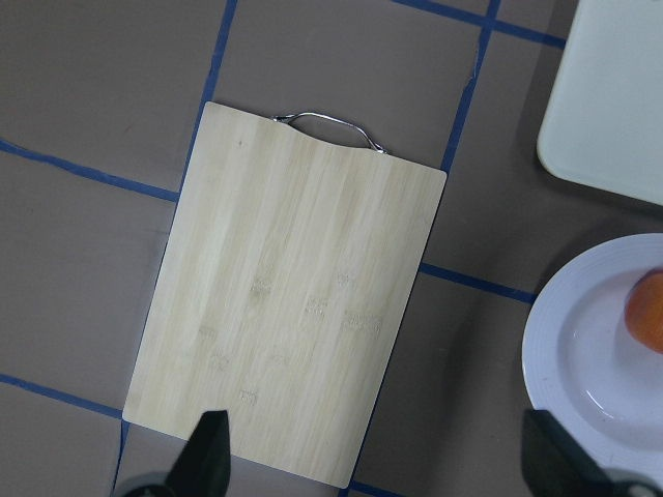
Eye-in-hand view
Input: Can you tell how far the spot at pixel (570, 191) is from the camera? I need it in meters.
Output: 0.459 meters
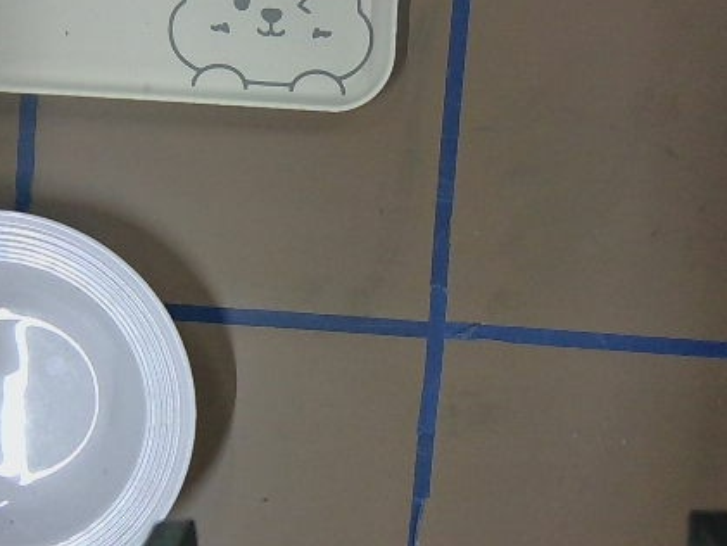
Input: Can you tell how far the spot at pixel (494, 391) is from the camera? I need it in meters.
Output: 0.480 meters
